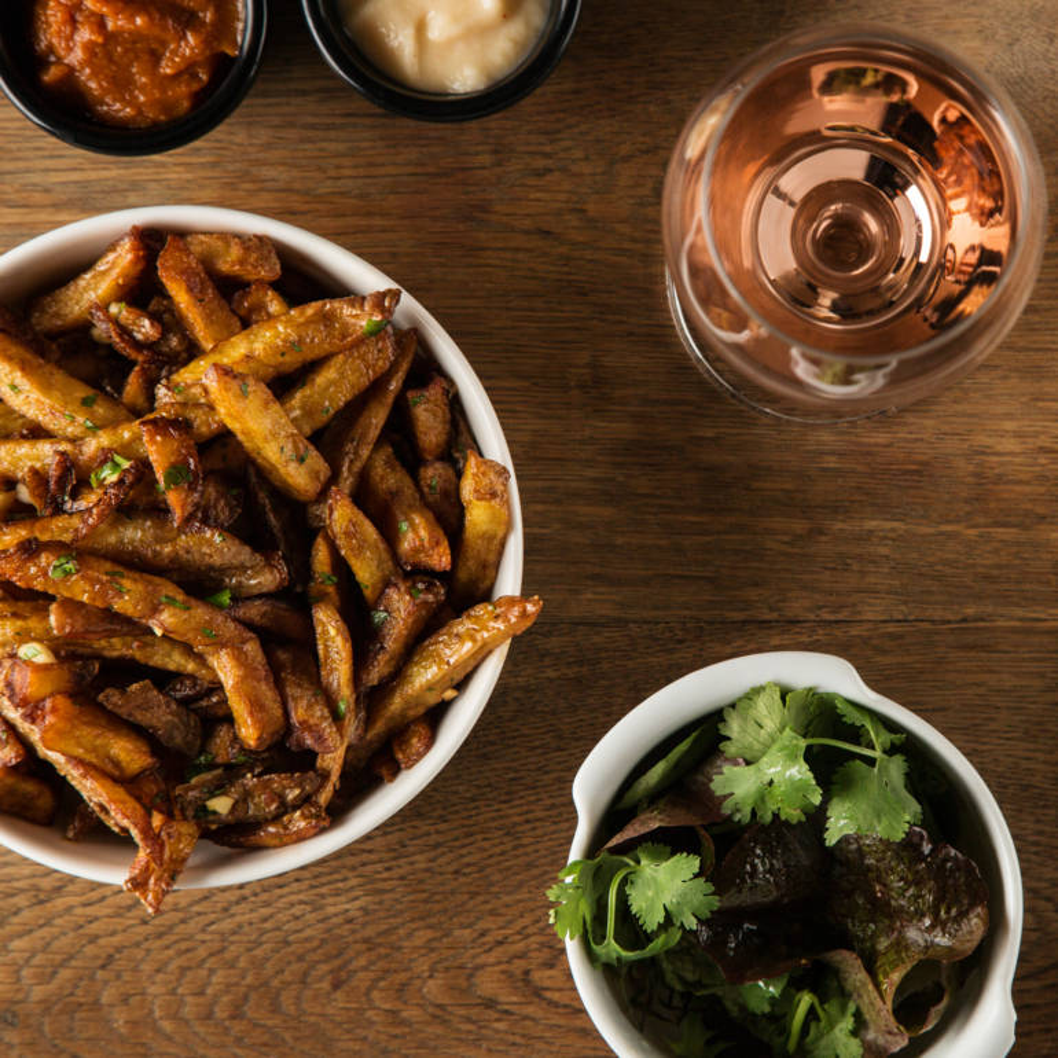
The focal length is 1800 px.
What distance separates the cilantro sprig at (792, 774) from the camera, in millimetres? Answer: 426
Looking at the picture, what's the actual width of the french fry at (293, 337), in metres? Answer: 0.012
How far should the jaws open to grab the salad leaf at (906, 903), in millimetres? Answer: 39
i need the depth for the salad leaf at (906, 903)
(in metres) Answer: 0.431
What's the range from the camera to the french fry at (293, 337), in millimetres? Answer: 426
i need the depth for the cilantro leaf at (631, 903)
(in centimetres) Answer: 43.0
